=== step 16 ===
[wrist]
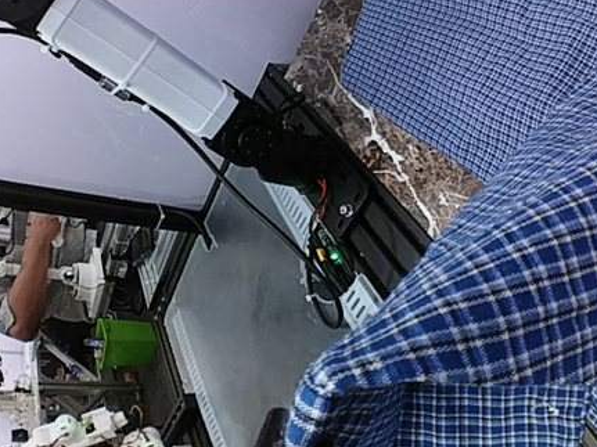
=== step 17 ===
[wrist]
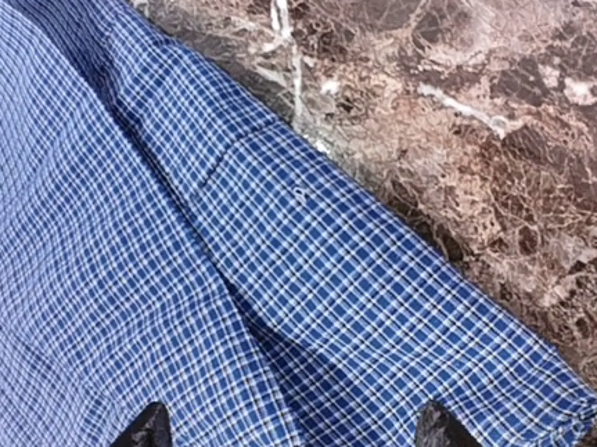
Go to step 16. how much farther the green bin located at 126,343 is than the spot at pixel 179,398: 219.0 cm
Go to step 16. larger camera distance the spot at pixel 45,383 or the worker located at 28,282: The spot at pixel 45,383
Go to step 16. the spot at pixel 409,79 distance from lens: 44.5 cm
